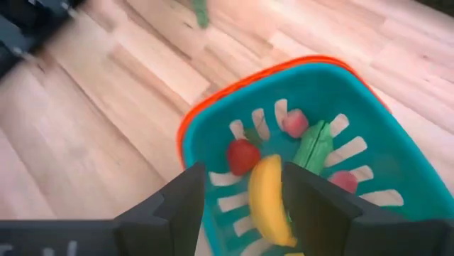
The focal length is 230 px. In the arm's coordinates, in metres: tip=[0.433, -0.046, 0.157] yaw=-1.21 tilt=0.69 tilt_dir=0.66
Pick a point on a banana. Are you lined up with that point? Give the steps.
Banana: at (268, 214)
Spot straight below the gripper: (266, 185)
Offset right in the image ≈ 0.001 m
Offset up in the image ≈ -0.027 m
Image right, in the arm's axes = (cos(yaw), sin(yaw)) = (cos(-1.21), sin(-1.21)) = (0.353, -0.936)
Image up, in the arm's axes = (-sin(yaw), cos(yaw)) = (0.936, 0.353)
Move = offset right · image right + offset up · image up = 0.001 · (0.353, -0.936) + (-0.027) · (0.936, 0.353) = (-0.025, -0.010) m
New position = tip + move = (0.433, -0.046) + (-0.025, -0.010) = (0.408, -0.056) m
Distance to move = √((-0.025)² + (-0.010)²) = 0.027 m
Lined up (within 0.02 m)? 0.027 ≥ 0.02, so no
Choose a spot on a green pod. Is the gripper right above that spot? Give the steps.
Green pod: at (316, 146)
Spot straight below the gripper: (266, 185)
Offset right in the image ≈ 0.053 m
Offset up in the image ≈ 0.040 m
Image right, in the arm's axes = (cos(yaw), sin(yaw)) = (cos(-1.21), sin(-1.21)) = (0.353, -0.936)
Image up, in the arm's axes = (-sin(yaw), cos(yaw)) = (0.936, 0.353)
Move = offset right · image right + offset up · image up = 0.053 · (0.353, -0.936) + 0.040 · (0.936, 0.353) = (0.056, -0.035) m
New position = tip + move = (0.433, -0.046) + (0.056, -0.035) = (0.489, -0.081) m
Distance to move = √(0.056² + (-0.035)²) = 0.066 m
Lined up (within 0.02 m)? 0.066 ≥ 0.02, so no
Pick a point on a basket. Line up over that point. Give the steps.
Basket: at (313, 84)
Spot straight below the gripper: (266, 185)
Offset right in the image ≈ 0.050 m
Offset up in the image ≈ 0.089 m
Image right, in the arm's axes = (cos(yaw), sin(yaw)) = (cos(-1.21), sin(-1.21)) = (0.353, -0.936)
Image up, in the arm's axes = (-sin(yaw), cos(yaw)) = (0.936, 0.353)
Move = offset right · image right + offset up · image up = 0.050 · (0.353, -0.936) + 0.089 · (0.936, 0.353) = (0.101, -0.015) m
New position = tip + move = (0.433, -0.046) + (0.101, -0.015) = (0.534, -0.061) m
Distance to move = √(0.101² + (-0.015)²) = 0.102 m
Lined up before the move (within 0.02 m)? 0.102 ≥ 0.02, so no
